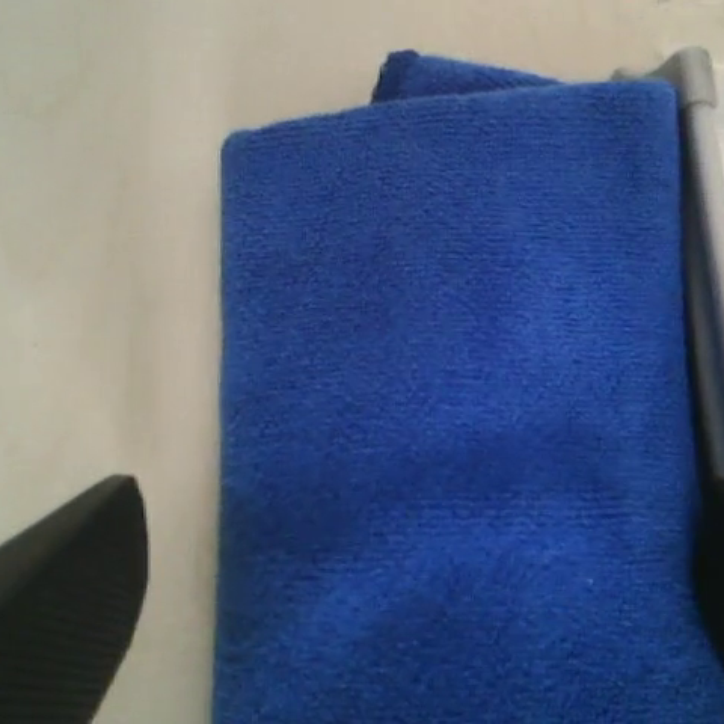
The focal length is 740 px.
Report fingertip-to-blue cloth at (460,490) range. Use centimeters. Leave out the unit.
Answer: 1
